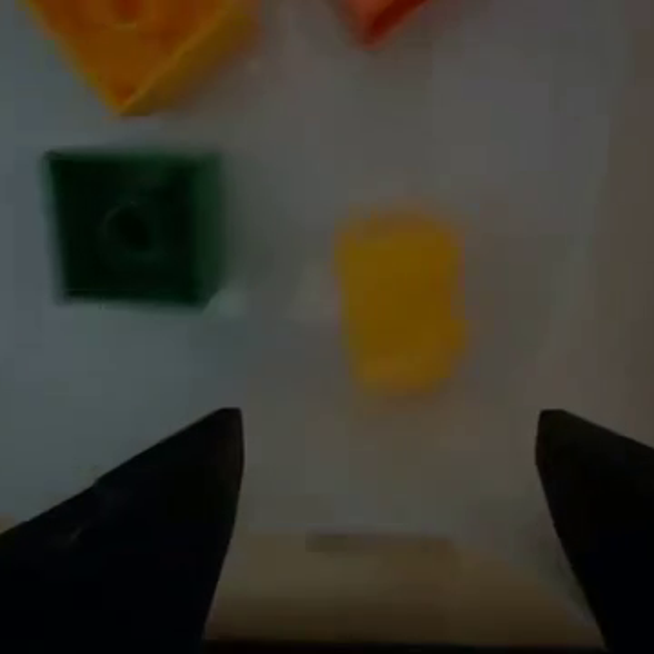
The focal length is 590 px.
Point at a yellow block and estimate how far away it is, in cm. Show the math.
Location: (396, 298)
Endpoints: (340, 304), (463, 298)
Size in the image = sqrt((463 - 340)**2 + (304 - 298)**2) = 123 px
Physical size ~ 2.5 cm
Depth = focal length * physical size / size in the image = 590 * 2.5 / 123 = 12.0 cm
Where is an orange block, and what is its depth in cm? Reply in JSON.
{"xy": [133, 37], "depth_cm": 11.8}
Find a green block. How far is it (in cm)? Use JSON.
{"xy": [131, 222], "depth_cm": 12.9}
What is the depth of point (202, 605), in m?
0.085
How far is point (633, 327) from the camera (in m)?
0.151
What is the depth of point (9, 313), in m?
0.154
